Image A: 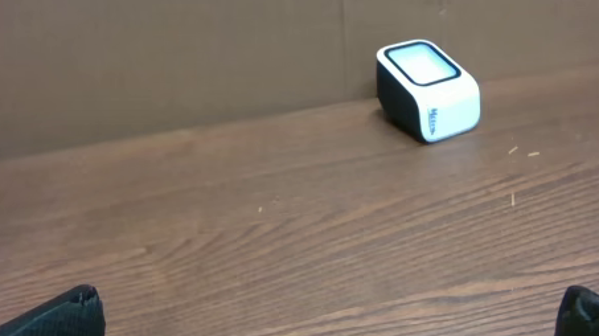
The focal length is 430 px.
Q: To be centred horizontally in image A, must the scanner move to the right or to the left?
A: Left.
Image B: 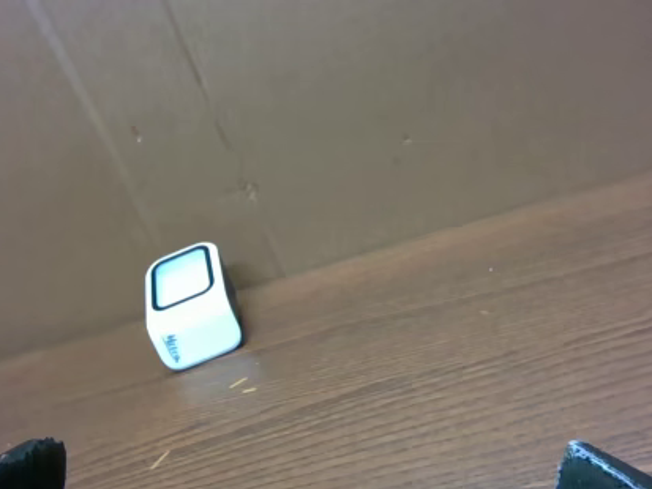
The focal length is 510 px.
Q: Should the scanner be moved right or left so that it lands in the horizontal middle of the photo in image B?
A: Right.
